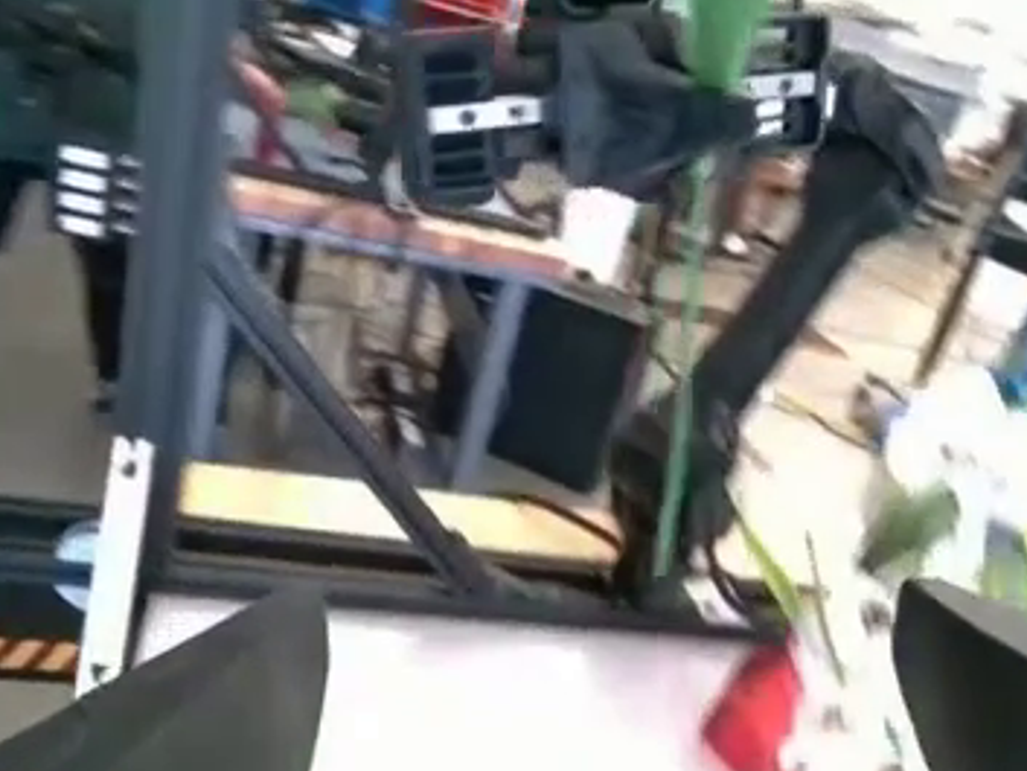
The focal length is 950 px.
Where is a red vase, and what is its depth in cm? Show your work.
Pixel: (760, 702)
Opposite edges: (713, 708), (795, 723)
Apparent span = √((795 − 713)² + (723 − 708)²) = 83 px
Actual span ≈ 5.6 cm
Distance = focal length × actual span / apparent span = 950 × 5.6 / 83 = 64.1 cm
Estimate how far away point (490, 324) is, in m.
2.08
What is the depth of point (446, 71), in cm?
33.6
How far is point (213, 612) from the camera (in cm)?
61.6
